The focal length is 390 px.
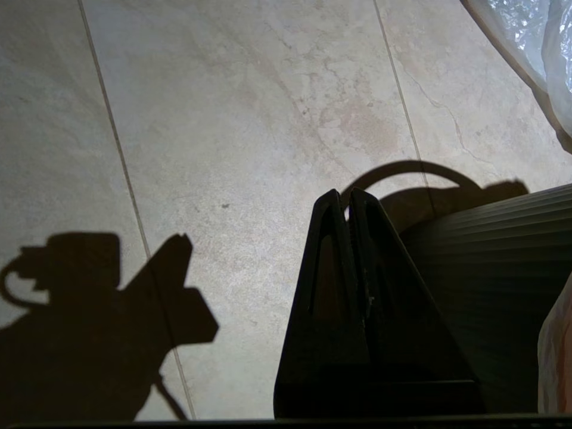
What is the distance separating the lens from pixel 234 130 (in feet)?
1.236

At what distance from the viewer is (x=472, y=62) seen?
0.470 meters

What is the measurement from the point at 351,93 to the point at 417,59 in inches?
4.07

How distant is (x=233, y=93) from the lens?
38.1 centimetres

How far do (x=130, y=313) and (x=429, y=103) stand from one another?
383 millimetres

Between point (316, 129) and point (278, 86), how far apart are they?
2.26 inches

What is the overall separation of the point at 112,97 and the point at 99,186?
0.079 metres

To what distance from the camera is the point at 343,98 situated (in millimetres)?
415

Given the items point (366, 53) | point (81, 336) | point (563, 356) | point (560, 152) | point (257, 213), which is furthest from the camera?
point (560, 152)

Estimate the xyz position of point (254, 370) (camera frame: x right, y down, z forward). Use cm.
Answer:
(-2.8, 14.2, 35.3)

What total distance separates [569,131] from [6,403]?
0.651 metres

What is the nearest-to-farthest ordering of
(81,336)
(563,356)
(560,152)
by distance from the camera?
(563,356) → (81,336) → (560,152)

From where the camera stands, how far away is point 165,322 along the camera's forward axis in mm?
338

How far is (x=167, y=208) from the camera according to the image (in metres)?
0.350

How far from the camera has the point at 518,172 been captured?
0.469m

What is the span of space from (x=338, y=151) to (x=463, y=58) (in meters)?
0.216

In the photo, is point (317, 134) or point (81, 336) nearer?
point (81, 336)

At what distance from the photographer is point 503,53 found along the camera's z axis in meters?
0.482

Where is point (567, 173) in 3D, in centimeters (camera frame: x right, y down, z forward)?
(37.6, -5.5, 49.2)

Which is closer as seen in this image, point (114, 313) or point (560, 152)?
point (114, 313)

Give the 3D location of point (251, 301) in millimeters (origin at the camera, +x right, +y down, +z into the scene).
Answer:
(-32, 80, 361)

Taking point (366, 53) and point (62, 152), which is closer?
point (62, 152)

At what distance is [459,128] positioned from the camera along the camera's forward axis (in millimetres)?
453
